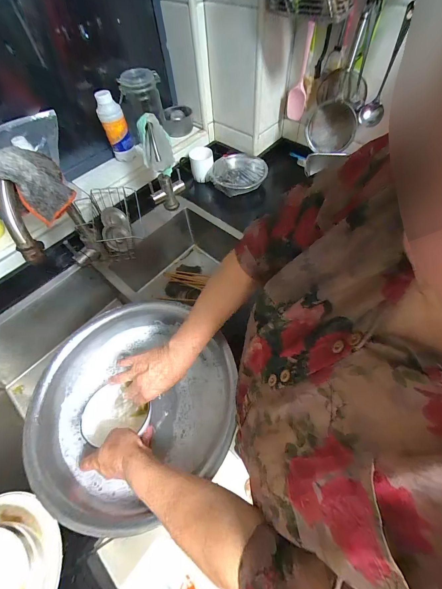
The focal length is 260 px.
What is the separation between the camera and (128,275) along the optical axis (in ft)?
3.13

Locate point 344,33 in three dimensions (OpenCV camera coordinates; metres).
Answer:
(0.302, -0.642, 0.587)

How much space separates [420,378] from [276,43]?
0.86m

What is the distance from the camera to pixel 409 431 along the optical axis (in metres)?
0.17

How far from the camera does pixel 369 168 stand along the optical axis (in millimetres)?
227

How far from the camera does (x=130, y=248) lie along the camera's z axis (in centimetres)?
73.2

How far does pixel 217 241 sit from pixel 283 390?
79.9 centimetres

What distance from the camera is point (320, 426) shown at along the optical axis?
0.22 metres

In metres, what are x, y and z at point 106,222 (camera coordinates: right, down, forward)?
(-0.325, -0.208, 0.727)

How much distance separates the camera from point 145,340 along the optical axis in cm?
55.4

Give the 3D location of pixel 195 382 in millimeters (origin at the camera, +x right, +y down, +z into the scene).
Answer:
(-48, 163, 503)

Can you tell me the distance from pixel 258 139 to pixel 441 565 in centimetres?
97.4

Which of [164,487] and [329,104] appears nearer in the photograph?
[164,487]

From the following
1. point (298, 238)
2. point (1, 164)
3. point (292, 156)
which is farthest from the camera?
point (292, 156)

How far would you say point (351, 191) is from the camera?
9.34 inches

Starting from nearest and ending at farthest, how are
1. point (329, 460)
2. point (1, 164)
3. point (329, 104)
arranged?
1. point (329, 460)
2. point (1, 164)
3. point (329, 104)

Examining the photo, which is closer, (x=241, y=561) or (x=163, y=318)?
(x=241, y=561)

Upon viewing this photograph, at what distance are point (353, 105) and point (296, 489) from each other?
87.3cm

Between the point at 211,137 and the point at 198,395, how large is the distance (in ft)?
2.86

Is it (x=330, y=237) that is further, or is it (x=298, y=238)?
(x=298, y=238)

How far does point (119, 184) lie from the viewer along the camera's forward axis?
0.77 m

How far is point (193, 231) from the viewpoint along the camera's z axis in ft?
3.05

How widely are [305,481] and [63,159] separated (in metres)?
0.99
